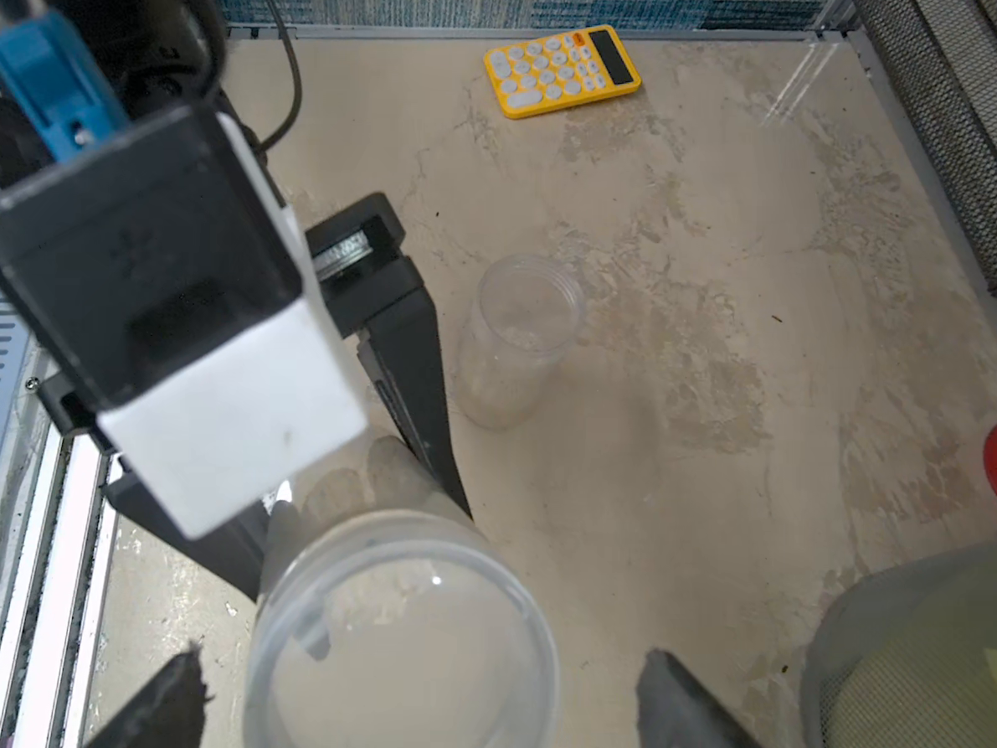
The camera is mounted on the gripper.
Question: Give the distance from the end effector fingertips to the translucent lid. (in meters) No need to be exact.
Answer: 0.01

